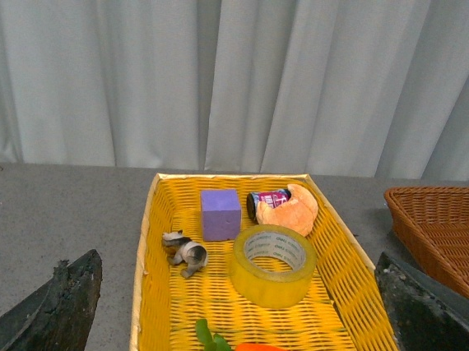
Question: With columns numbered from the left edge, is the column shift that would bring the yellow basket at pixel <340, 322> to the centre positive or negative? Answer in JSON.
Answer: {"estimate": "negative"}

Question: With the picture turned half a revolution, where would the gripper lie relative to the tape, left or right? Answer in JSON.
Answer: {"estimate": "right"}

